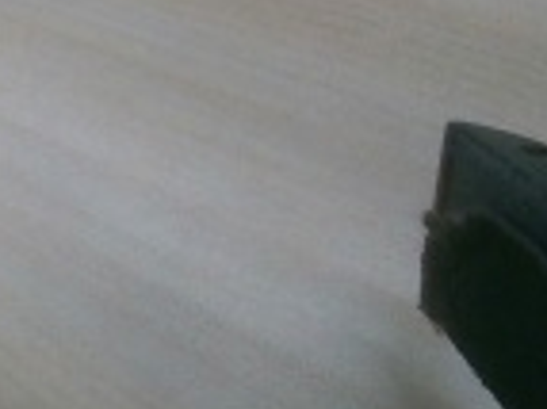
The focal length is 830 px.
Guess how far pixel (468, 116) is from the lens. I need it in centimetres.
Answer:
14.5
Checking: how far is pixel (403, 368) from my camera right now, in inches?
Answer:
5.1
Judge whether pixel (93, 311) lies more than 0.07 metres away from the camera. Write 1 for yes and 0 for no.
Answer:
1
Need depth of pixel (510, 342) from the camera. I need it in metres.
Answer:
0.090
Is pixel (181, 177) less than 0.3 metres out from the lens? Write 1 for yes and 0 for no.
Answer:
1
